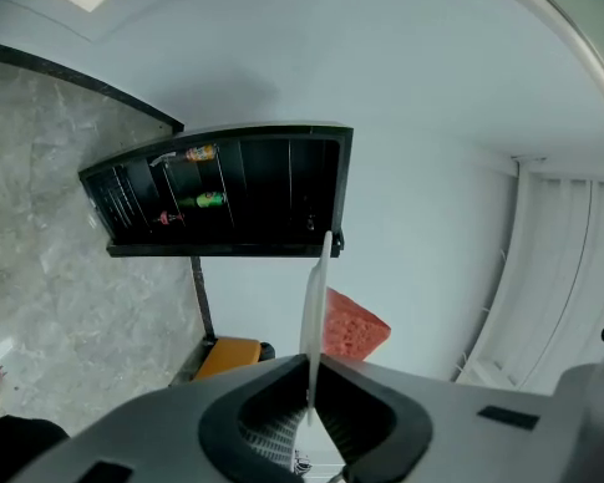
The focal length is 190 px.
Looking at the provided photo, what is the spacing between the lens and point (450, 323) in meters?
1.245

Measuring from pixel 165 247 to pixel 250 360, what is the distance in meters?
1.058

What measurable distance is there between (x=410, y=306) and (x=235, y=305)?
1.329 m

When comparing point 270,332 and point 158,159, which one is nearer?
point 158,159

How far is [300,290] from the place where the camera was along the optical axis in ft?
4.120

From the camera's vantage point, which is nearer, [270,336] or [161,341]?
[161,341]

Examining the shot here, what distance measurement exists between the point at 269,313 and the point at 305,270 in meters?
0.447

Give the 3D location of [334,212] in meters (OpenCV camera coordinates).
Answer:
(0.100, -0.093, 0.582)

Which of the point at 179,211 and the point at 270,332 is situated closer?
the point at 179,211

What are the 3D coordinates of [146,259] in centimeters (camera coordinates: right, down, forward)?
(-91.9, 8.2, 93.1)

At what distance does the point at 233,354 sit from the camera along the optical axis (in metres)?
1.272

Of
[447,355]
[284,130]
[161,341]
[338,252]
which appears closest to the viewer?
[284,130]

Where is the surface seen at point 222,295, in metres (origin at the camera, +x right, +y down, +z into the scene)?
(-0.606, 0.399, 1.321)

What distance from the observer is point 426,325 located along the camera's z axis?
1260 millimetres

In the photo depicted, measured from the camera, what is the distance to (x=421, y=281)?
1178 millimetres

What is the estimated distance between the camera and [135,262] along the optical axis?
33.43 inches

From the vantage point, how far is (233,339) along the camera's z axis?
143.3 centimetres

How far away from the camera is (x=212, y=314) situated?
137.2 cm

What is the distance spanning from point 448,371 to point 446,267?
53.84 inches

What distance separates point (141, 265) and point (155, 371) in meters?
0.701

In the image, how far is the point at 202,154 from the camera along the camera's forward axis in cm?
66.3

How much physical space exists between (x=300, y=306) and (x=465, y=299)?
4.443 feet

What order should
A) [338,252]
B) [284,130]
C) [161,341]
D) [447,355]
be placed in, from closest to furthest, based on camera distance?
[284,130] → [338,252] → [161,341] → [447,355]
